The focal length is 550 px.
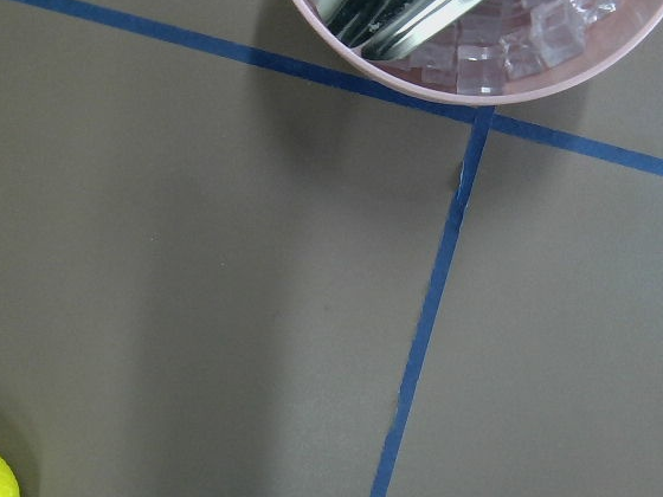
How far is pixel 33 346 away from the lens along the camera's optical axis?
35.6cm

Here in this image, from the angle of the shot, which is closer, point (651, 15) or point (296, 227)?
point (651, 15)

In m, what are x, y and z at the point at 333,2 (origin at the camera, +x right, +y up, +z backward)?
(0.001, 0.123, -0.274)

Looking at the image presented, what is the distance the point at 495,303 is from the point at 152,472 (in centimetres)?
24.7

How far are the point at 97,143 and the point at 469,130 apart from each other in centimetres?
23.1

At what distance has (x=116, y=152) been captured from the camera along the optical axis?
34.6cm

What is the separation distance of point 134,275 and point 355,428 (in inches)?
6.78

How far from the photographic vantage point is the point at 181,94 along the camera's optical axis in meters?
0.342

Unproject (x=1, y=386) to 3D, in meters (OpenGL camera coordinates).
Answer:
(-0.212, -0.089, -0.358)

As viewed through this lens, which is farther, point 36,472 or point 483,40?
point 36,472

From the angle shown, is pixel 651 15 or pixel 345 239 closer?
pixel 651 15

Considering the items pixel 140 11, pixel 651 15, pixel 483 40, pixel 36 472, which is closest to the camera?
pixel 651 15

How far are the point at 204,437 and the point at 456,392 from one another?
0.543ft

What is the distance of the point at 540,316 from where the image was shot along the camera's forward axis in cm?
34.5

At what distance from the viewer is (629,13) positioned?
26.1 centimetres

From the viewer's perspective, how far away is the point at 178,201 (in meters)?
0.347

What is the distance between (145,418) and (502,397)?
231 millimetres

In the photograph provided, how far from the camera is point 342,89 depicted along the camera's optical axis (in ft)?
1.111

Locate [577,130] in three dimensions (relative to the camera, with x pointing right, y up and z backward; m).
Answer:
(0.153, 0.073, -0.336)

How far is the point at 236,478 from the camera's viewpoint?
358 mm

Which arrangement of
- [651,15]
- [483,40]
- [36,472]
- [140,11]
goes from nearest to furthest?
[651,15] < [483,40] < [140,11] < [36,472]

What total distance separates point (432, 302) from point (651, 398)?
156mm

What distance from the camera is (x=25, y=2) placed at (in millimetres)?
341
